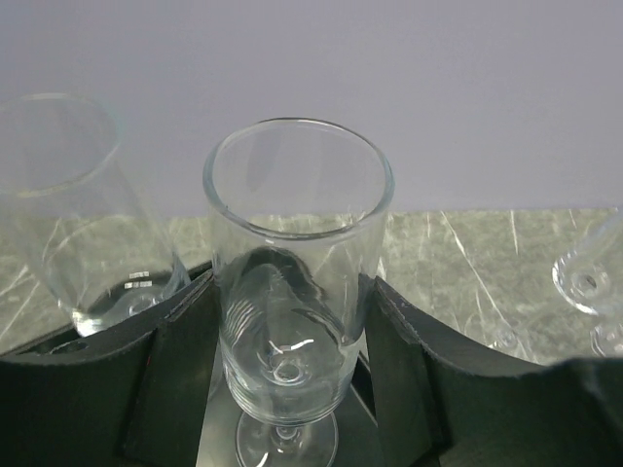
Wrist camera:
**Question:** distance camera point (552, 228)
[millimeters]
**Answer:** 453 mm from the camera.

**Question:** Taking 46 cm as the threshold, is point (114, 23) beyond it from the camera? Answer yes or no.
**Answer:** No.

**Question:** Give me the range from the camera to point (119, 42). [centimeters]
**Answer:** Close to 25.7 cm.

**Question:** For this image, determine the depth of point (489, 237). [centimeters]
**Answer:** Roughly 43.3 cm.

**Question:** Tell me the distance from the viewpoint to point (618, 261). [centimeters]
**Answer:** About 22.2 cm from the camera.

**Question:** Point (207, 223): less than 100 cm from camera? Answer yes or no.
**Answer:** Yes.

